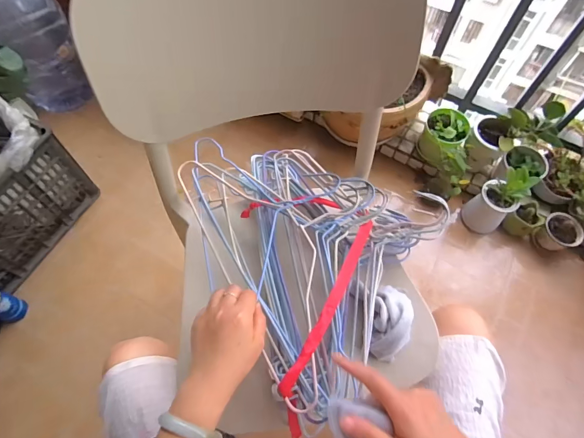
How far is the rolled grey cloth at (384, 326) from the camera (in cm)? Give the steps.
Edge pixels: (359, 280), (385, 362)
Actual span ≈ 11.7 cm
Span in the image = √((385 − 359)² + (362 − 280)²) = 86 px
Focal length ≈ 350 px
Depth = focal length × actual span / span in the image = 350 × 11.7 / 86 = 47.6 cm
